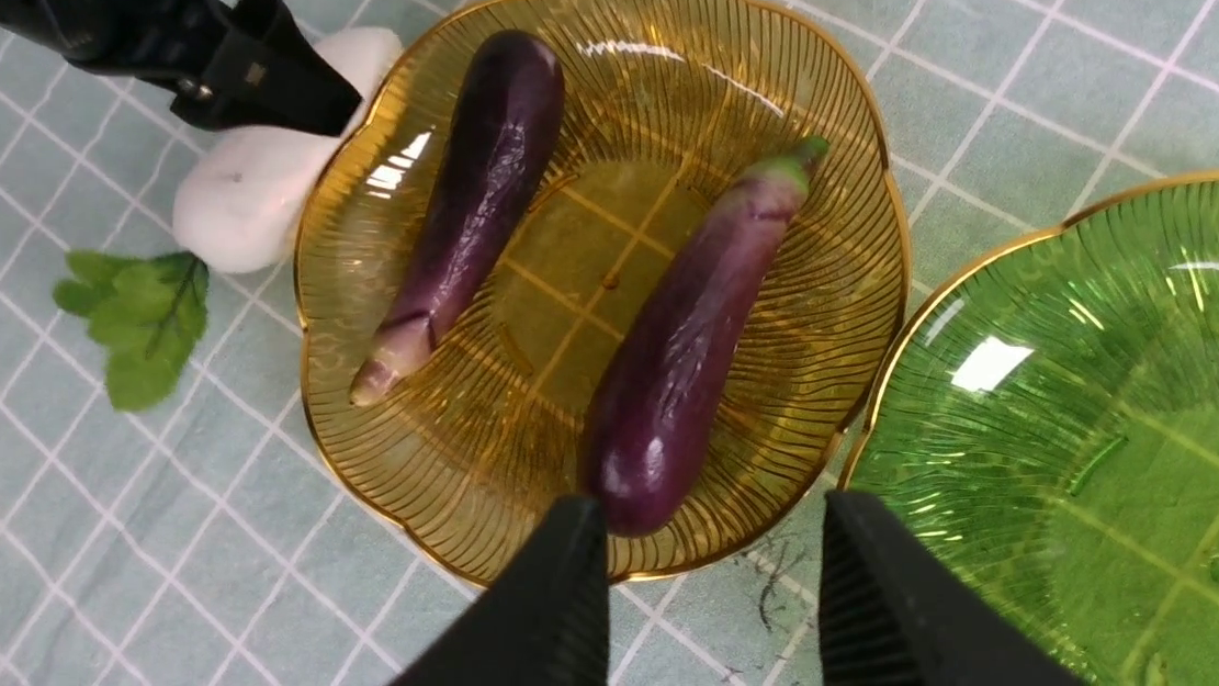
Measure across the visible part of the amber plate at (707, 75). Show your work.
Actual size ~ 24.5 cm
Edges: (422, 548), (782, 8)
Size in pixels = sqrt((782 - 422)**2 + (548 - 8)**2) = 649 px
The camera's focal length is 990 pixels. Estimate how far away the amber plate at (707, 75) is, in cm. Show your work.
Depth = focal length * actual size / size in pixels = 990 * 24.5 / 649 = 37.4 cm
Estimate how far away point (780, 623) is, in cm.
36.4
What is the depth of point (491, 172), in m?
0.400
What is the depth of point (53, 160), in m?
0.520
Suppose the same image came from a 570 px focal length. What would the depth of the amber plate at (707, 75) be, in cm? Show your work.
Depth = focal length * actual size / size in pixels = 570 * 24.5 / 649 = 21.5 cm
